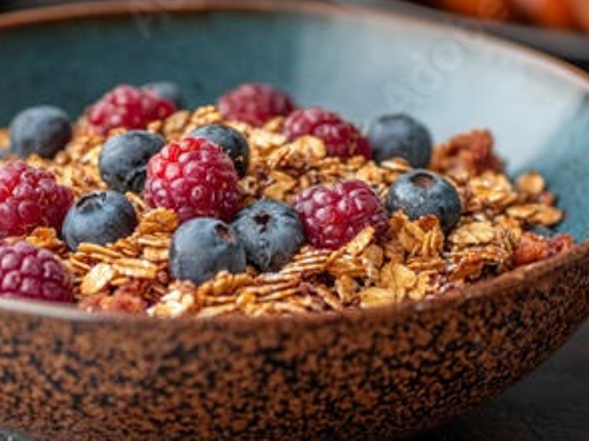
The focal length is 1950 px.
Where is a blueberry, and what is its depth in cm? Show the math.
Pixel: (205, 251)
Edges: (169, 251), (243, 249)
Size in pixels = √((243 − 169)² + (251 − 249)²) = 74 px
Physical size ≈ 1.5 cm
Depth = focal length × physical size / size in pixels = 1950 × 1.5 / 74 = 39.5 cm
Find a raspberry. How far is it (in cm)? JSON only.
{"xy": [17, 271], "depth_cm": 37.0}
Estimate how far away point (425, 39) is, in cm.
50.8
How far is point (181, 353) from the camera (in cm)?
34.2
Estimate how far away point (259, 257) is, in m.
0.39
